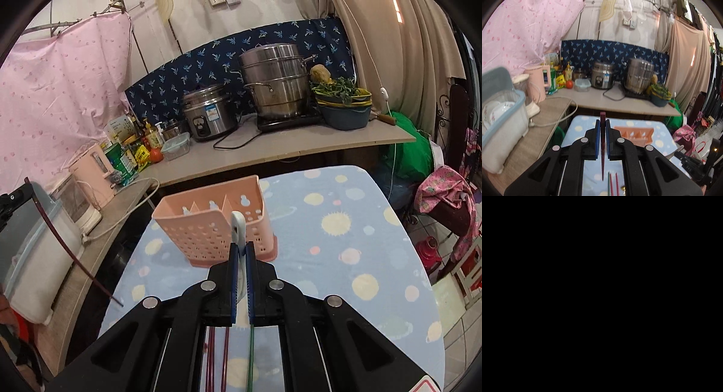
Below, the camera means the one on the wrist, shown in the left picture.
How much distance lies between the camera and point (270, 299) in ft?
0.239

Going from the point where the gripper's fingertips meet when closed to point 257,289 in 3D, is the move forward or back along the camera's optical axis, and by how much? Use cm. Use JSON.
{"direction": "back", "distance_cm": 5.3}

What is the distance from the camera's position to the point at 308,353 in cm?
4.1

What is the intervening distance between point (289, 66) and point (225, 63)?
0.477 meters

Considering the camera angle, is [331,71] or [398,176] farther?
[331,71]

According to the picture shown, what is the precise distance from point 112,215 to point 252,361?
2.080 ft

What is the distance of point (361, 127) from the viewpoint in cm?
58.3

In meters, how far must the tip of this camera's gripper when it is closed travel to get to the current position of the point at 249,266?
0.036

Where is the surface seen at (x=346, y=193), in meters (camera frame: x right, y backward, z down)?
(0.248, -0.398, -0.024)

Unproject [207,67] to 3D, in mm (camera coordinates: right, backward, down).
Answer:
(-198, -864, -782)

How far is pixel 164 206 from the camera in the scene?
0.334 m

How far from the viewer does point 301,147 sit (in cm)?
57.2

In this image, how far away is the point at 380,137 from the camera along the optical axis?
0.505 metres

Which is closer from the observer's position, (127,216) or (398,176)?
(127,216)

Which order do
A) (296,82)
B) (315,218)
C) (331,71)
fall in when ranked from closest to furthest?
1. (315,218)
2. (296,82)
3. (331,71)

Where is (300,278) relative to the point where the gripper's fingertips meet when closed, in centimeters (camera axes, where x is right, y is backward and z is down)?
(9.5, -15.3, 8.9)

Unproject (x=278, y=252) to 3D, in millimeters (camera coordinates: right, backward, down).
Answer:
(68, -339, 93)

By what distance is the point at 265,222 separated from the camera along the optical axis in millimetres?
282

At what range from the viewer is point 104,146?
0.834 metres

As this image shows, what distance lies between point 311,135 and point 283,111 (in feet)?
0.529

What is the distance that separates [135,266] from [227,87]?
1.026 m

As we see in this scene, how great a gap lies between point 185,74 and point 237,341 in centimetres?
123.2

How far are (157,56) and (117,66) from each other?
0.921 ft

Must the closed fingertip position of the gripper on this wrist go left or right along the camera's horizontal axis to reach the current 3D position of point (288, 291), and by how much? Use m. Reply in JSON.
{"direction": "right", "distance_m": 0.019}

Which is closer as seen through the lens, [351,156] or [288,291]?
[288,291]

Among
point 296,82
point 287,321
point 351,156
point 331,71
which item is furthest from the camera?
point 331,71

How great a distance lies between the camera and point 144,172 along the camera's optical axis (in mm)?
869
